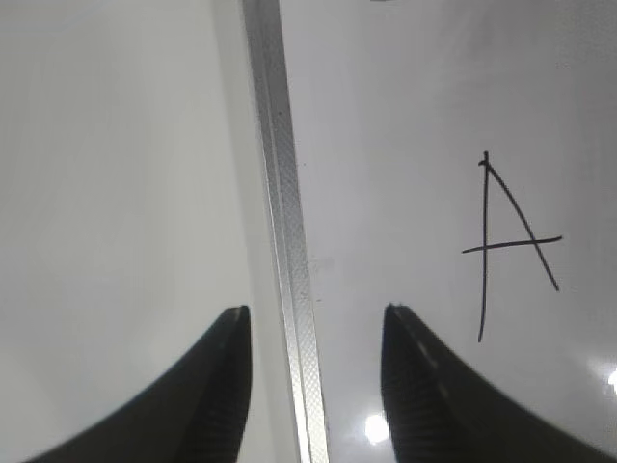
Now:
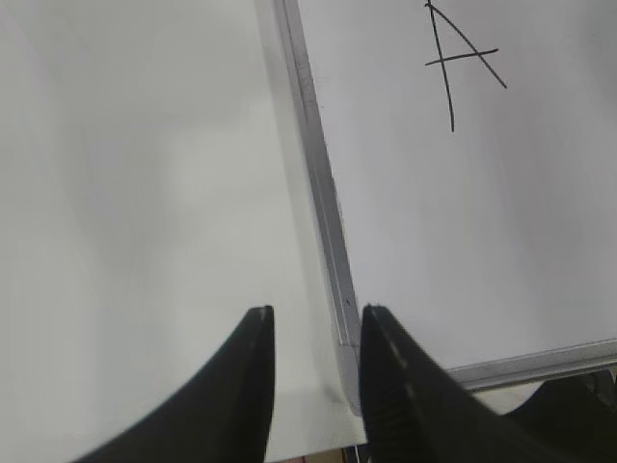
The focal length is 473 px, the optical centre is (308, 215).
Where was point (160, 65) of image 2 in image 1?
[90, 222]
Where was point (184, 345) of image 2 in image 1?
out of view
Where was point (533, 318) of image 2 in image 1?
out of view
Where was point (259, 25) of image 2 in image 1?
[240, 172]
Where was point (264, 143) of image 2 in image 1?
hidden
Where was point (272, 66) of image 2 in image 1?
[255, 236]
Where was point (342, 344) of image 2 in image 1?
out of view
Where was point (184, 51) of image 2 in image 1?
[126, 204]
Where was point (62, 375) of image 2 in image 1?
out of view
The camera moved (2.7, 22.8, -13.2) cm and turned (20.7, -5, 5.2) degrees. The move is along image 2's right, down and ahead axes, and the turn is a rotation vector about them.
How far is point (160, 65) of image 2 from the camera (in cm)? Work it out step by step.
Match in image 1: (90, 222)
Lens distortion: small
Corrected for the turn = (90, 222) rotated by (-20.7, 5, -5.2) degrees = (133, 418)
Shift in y = 418 - 65 = 353 px
Pixels from centre = 418 - 215 = 203 px
Depth = (focal length * move down - pixels from centre * move ahead) / shift = (473 * 22.8 - 203 * (-13.2)) / 353 = (10784.4 - (-2679.6)) / 353 = 13464 / 353 = 38.1 cm
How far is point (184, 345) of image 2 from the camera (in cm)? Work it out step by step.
Match in image 1: out of view, so can't triangulate
Estimated depth ~ 34.0 cm
